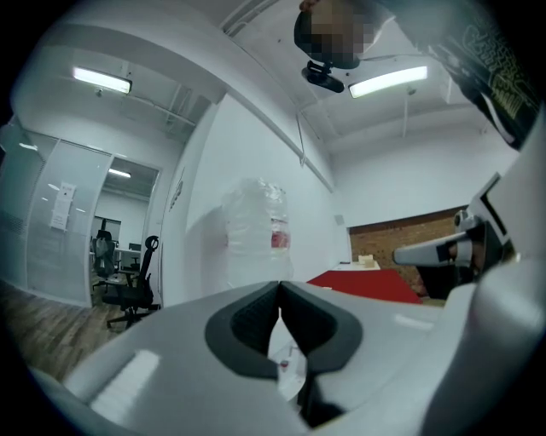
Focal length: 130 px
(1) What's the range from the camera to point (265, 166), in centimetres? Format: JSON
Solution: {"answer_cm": 88.6}
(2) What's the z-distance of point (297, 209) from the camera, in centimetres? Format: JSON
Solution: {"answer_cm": 113.9}
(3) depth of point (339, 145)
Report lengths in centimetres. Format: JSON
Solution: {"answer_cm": 224.4}
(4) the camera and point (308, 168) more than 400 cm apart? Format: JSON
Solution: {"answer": false}
